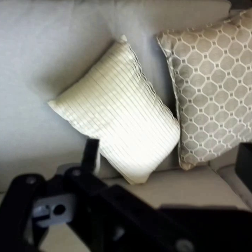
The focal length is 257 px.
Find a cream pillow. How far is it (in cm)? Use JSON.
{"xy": [127, 116], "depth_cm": 73.7}
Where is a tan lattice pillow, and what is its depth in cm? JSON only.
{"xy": [232, 80], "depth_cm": 77.2}
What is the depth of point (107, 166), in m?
0.883
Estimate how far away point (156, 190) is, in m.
0.858
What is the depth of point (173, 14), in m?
0.823
